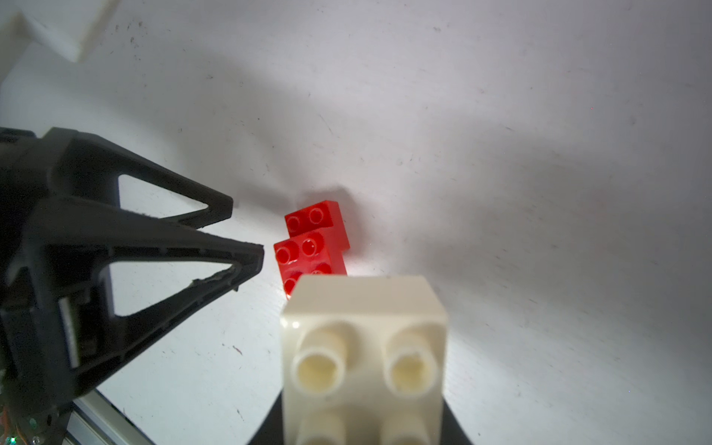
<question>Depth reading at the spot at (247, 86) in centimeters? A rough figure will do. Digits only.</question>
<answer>18</answer>
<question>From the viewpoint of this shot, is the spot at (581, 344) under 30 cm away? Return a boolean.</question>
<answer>true</answer>
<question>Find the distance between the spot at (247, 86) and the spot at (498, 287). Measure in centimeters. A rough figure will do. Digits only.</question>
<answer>21</answer>
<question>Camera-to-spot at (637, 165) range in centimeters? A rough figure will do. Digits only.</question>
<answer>13</answer>
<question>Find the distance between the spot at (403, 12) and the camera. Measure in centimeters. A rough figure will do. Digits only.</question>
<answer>15</answer>
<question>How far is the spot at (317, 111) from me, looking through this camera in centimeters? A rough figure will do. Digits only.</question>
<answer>17</answer>
